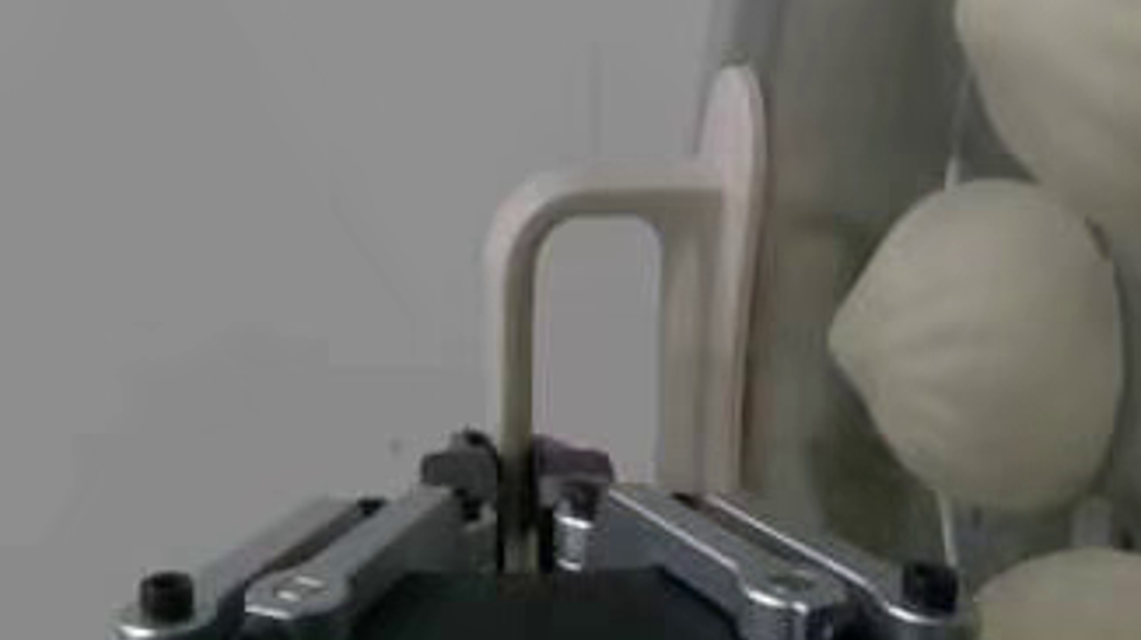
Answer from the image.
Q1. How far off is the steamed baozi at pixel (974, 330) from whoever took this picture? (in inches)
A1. 9.9 inches

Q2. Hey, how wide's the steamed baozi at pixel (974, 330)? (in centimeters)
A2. 6.6 centimeters

